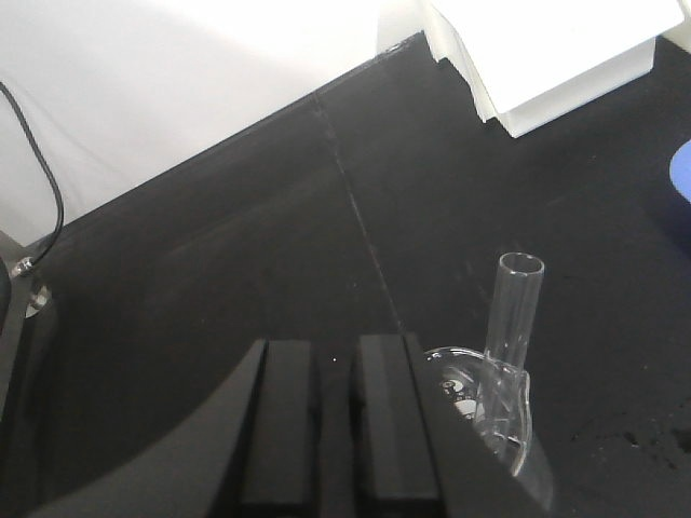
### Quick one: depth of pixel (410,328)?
16.6 in

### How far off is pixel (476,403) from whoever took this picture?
11.1 in

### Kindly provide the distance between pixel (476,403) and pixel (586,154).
10.5 in

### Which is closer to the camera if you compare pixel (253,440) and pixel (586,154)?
Pixel (253,440)

